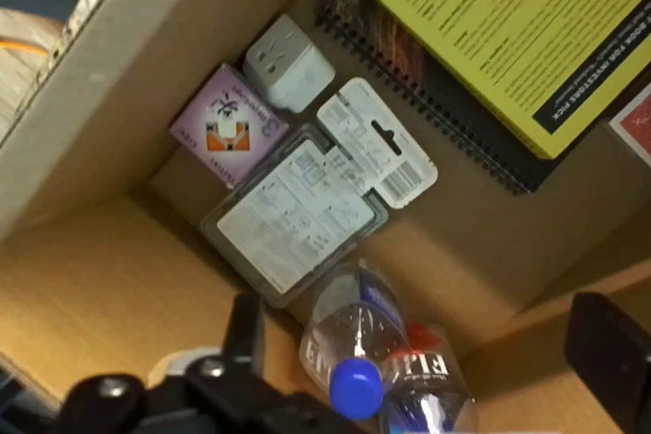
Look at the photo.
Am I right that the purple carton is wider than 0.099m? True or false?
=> False.
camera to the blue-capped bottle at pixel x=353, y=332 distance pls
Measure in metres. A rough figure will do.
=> 0.35m.
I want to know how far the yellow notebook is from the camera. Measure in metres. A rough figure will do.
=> 0.38m.
